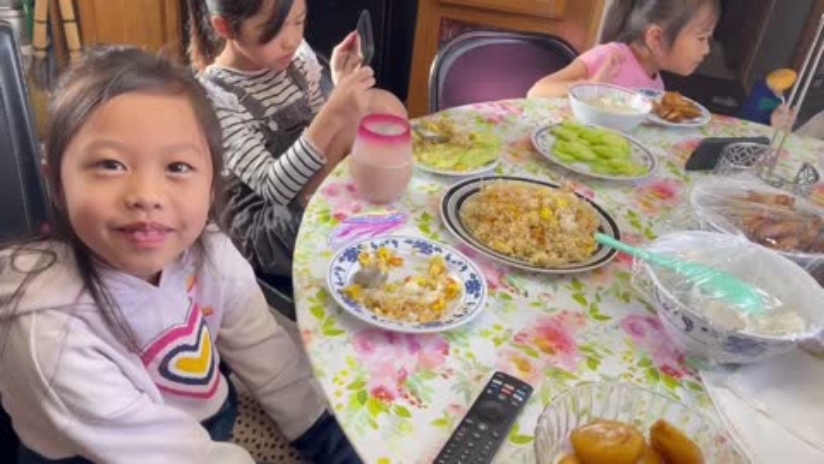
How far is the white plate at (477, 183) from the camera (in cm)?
101.2
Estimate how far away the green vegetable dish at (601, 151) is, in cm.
130.0
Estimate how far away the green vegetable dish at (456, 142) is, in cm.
122.9
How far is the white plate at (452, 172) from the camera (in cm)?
115.0
